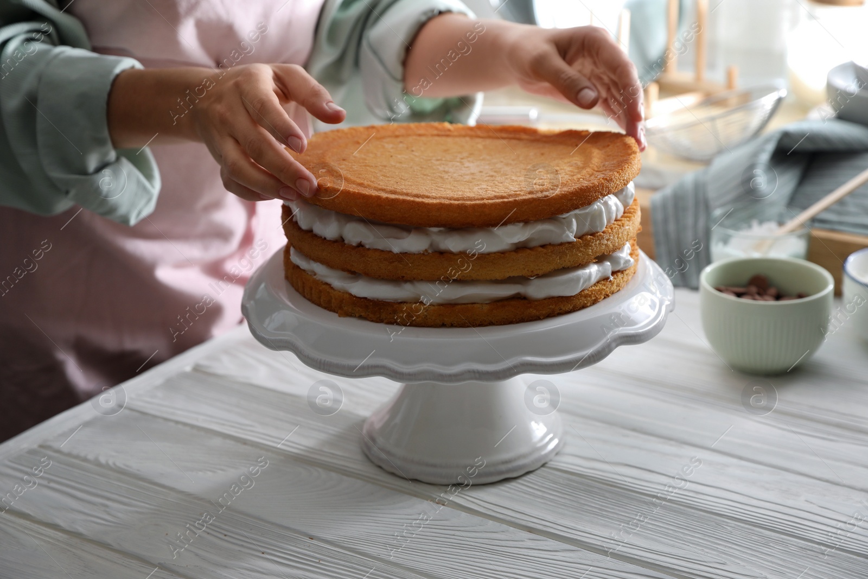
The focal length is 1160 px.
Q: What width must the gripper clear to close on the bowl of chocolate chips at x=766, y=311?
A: Close to 107 millimetres.
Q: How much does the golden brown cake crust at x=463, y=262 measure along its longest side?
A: Somewhere around 229 millimetres.
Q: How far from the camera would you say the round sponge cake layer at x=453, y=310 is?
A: About 771 millimetres from the camera.
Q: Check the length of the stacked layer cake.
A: 237 millimetres, roughly.
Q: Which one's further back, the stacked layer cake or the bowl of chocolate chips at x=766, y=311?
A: the bowl of chocolate chips
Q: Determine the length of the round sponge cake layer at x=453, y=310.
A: Around 217 millimetres, longest side.
